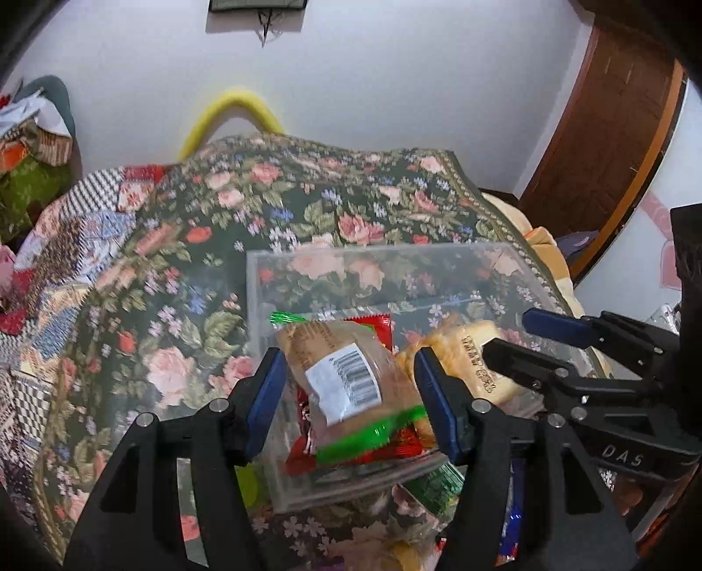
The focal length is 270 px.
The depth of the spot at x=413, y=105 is 116.9 cm.
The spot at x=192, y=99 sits 80.8 cm from the camera.
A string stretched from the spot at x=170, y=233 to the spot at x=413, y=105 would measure 137.8 cm.
